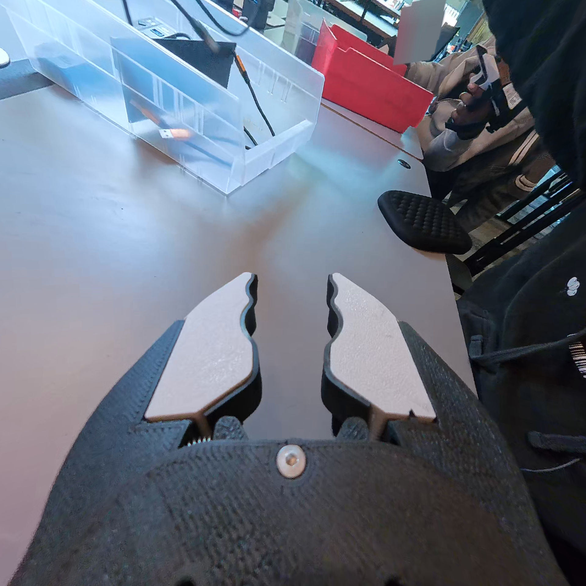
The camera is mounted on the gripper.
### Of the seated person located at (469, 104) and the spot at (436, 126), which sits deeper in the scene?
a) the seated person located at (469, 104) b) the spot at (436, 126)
b

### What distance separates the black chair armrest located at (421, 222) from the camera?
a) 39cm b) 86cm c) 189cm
a

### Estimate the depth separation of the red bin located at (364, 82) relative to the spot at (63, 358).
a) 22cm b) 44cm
b

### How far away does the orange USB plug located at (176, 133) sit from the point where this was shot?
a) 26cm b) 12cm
a

